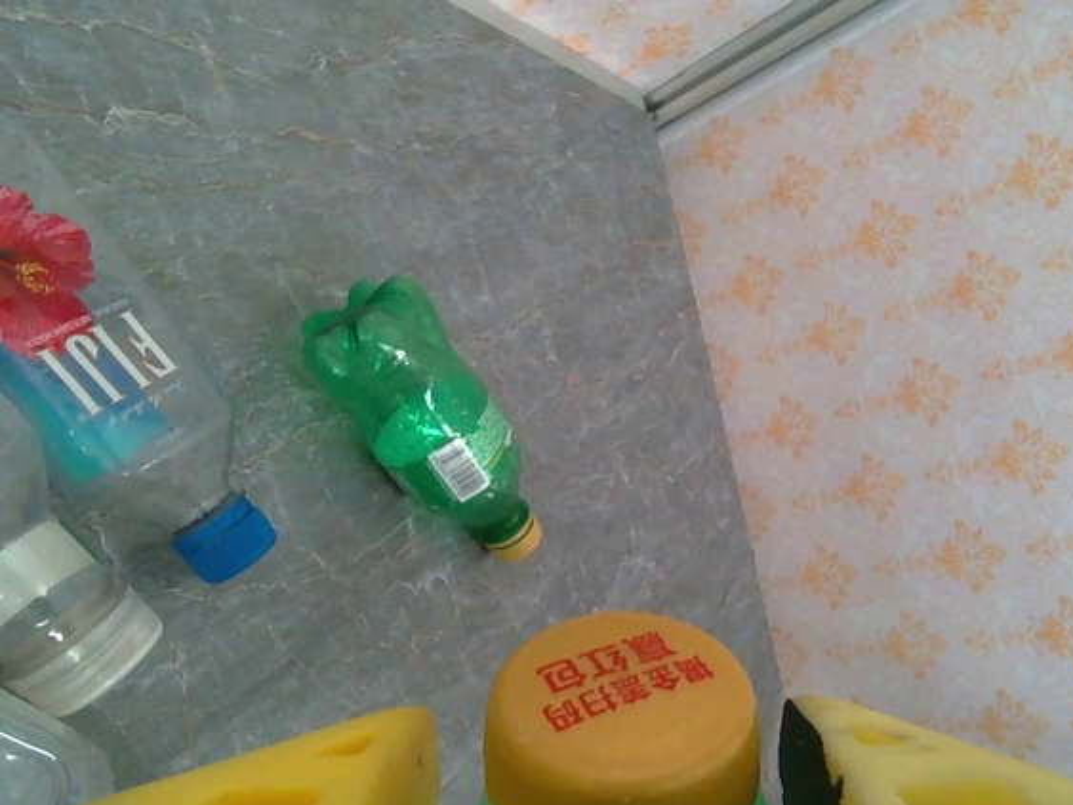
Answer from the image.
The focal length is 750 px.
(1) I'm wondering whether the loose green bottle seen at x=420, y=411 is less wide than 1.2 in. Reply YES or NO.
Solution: NO
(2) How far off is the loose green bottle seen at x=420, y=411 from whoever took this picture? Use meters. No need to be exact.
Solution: 0.33 m
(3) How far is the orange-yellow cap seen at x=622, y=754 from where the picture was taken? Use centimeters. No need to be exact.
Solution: 8 cm
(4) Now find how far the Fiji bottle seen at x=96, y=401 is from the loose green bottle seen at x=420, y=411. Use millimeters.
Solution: 125 mm
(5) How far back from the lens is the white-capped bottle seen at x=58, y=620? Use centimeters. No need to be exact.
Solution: 22 cm
